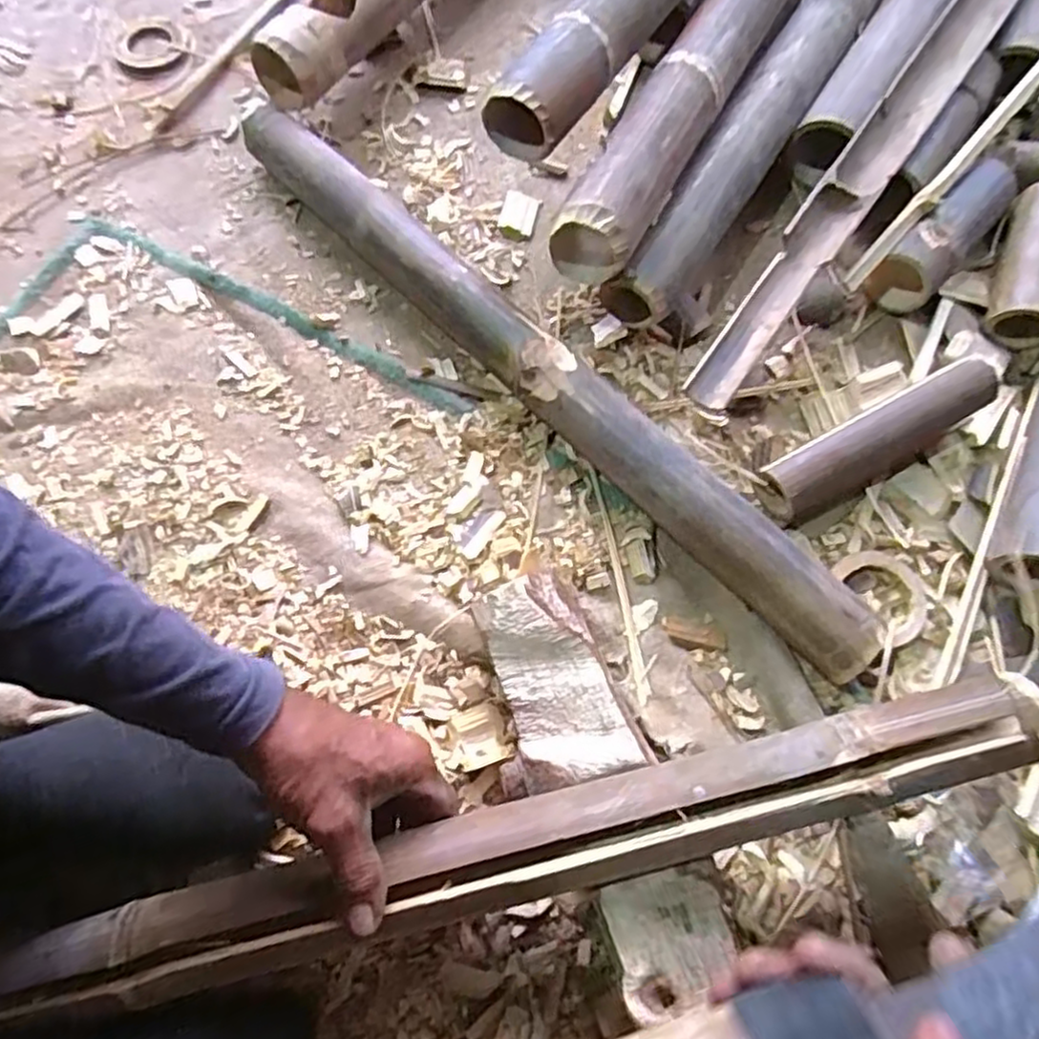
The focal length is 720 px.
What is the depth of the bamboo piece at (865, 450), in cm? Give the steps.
Edges: (765, 506), (998, 376)
Physical size ~ 20.8 cm
Apparent size = sqrt((998 - 765)**2 + (506 - 376)**2) = 267 px
Distance = focal length * physical size / apparent size = 720 * 20.8 / 267 = 56.1 cm
